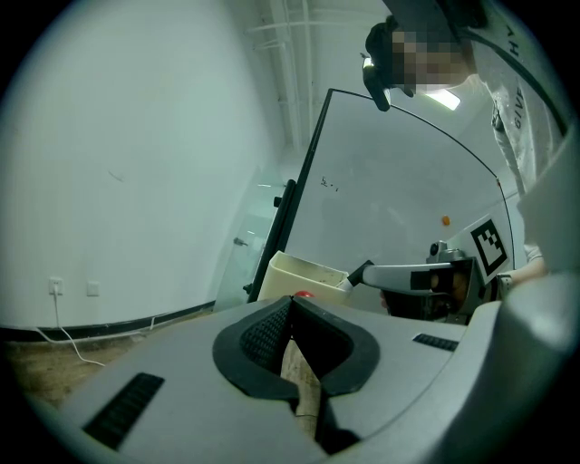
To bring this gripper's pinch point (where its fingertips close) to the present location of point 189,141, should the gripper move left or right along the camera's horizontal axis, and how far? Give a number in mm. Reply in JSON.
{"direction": "left", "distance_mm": 896}

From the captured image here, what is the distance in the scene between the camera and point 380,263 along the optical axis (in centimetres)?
26.9

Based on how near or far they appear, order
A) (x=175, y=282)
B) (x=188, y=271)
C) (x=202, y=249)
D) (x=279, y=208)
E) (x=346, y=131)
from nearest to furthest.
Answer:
(x=279, y=208) < (x=346, y=131) < (x=175, y=282) < (x=188, y=271) < (x=202, y=249)

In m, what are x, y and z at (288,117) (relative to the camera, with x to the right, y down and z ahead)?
(-0.023, -2.188, 2.195)

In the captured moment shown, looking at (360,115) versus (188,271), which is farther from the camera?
(188,271)

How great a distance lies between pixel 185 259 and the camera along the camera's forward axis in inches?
47.78

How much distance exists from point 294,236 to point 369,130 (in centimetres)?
45.1

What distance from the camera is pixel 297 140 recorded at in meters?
2.511

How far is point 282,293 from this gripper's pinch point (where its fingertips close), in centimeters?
6.9

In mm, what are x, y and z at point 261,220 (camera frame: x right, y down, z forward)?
(-497, -178, 2362)

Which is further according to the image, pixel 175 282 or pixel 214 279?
pixel 214 279

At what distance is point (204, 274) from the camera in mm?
1503

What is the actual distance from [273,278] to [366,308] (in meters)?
0.220

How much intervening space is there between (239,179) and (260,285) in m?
1.808

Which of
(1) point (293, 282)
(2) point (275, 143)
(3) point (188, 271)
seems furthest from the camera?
(2) point (275, 143)

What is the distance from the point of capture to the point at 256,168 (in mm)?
2024

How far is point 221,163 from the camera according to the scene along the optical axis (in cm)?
137.5

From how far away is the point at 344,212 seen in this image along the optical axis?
0.992 ft

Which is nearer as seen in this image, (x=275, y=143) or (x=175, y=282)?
(x=175, y=282)

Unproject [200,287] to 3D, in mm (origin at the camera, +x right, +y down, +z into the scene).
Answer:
(-1110, 711, 1462)

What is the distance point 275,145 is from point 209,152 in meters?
1.493

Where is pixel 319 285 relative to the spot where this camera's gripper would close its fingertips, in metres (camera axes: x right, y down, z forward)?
(0.030, 0.018, 0.057)

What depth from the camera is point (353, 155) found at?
34.2cm

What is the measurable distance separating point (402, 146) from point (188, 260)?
1.829 metres

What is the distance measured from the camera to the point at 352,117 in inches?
15.31

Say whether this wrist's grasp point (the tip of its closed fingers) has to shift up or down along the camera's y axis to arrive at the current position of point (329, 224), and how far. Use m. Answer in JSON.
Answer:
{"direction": "up", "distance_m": 0.068}

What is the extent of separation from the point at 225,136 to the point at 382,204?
5.580 feet
